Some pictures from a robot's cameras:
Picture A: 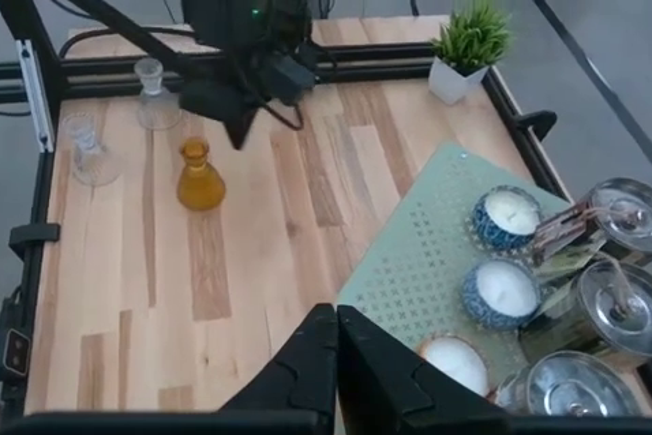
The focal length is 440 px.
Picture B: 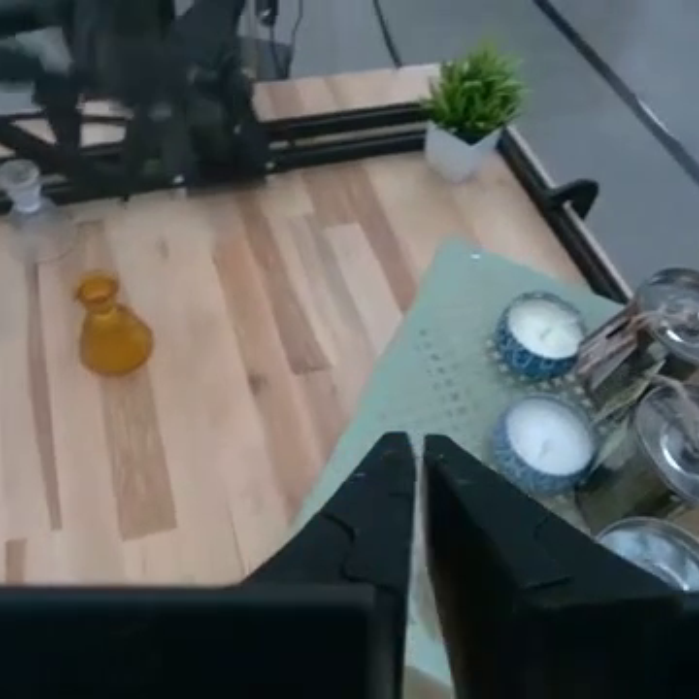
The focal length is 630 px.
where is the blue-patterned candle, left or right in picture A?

right

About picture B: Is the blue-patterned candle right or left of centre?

right

